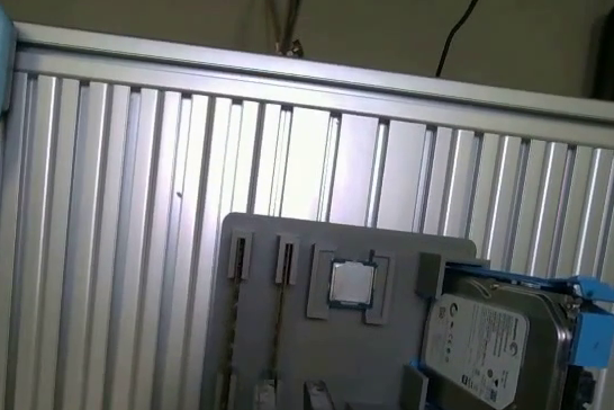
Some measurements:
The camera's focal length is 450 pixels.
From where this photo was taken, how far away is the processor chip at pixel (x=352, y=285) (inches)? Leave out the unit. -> 13.6
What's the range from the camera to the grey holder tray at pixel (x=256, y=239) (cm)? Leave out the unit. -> 35.0
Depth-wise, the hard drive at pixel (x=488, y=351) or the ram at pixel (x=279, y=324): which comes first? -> hard drive
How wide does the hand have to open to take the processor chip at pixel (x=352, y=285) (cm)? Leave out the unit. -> 3.3
